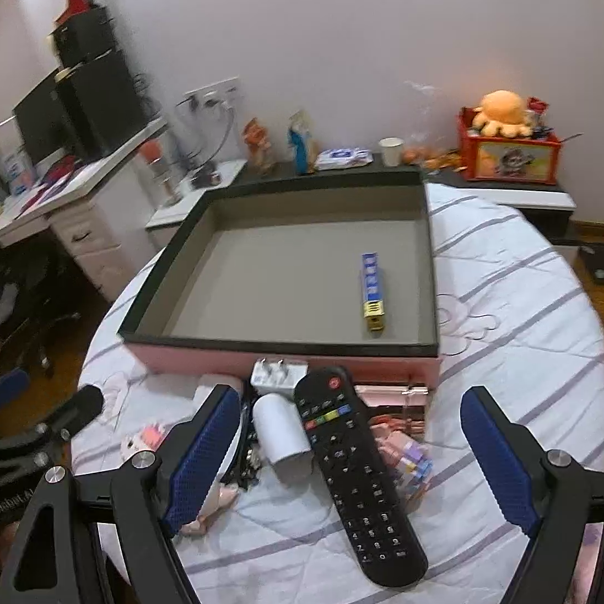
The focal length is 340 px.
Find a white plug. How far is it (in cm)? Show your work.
Position in the image: (278, 373)
Edges: (276, 393), (281, 360)
Size in the image = √((281 - 276)² + (393 - 360)²) = 33 px
Real size ≈ 2.4 cm
Depth = focal length × real size / size in the image = 340 × 2.4 / 33 = 24.7 cm
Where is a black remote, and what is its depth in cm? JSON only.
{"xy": [355, 470], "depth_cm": 18.1}
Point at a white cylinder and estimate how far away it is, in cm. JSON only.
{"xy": [281, 433], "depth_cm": 20.0}
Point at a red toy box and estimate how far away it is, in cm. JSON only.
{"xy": [510, 160], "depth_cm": 91.7}
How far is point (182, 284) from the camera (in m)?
0.361
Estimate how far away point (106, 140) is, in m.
0.850
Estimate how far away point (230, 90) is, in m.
1.031
